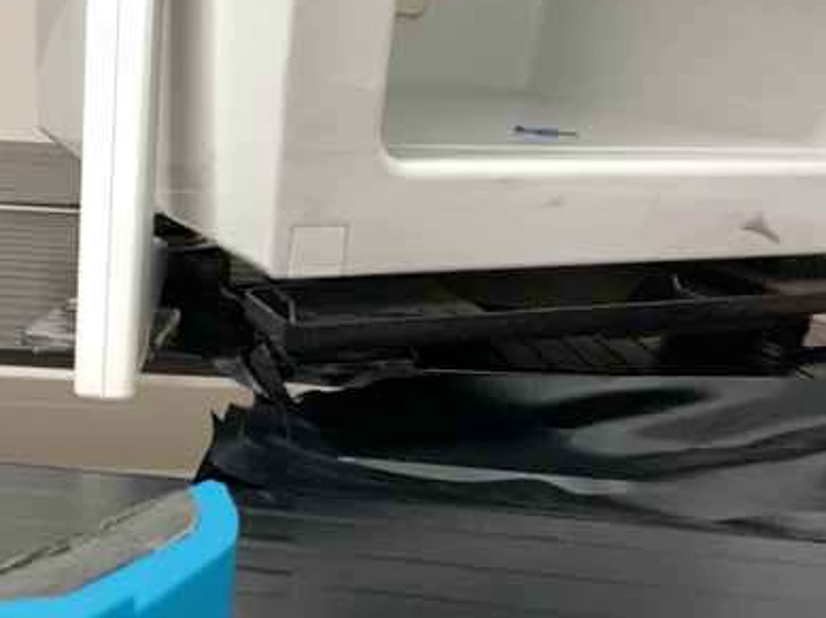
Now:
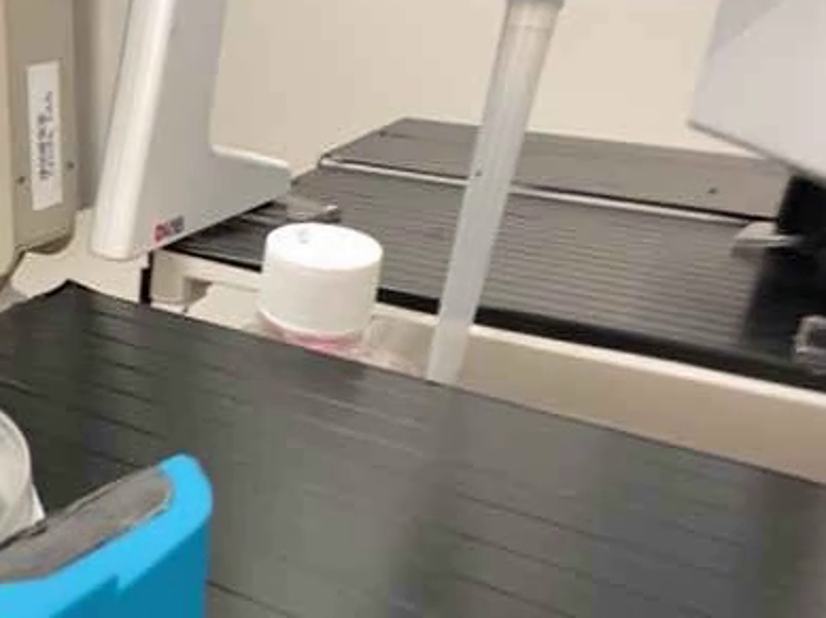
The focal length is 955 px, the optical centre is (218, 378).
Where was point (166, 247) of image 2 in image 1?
out of view
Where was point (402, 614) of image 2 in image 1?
out of view
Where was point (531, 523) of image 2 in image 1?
out of view
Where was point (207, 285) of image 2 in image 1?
out of view
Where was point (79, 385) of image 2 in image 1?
out of view
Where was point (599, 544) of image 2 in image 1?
out of view
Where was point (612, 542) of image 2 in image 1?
out of view
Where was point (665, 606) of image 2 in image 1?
out of view
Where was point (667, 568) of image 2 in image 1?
out of view
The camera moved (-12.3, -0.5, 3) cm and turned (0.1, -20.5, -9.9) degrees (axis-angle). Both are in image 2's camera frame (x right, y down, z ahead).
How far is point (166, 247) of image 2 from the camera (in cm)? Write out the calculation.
Same point in image 1: out of view, so can't triangulate
Estimated depth ≈ 37.5 cm
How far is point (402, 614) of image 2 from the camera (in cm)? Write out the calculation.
Same point in image 1: out of view, so can't triangulate
Estimated depth ≈ 18.4 cm
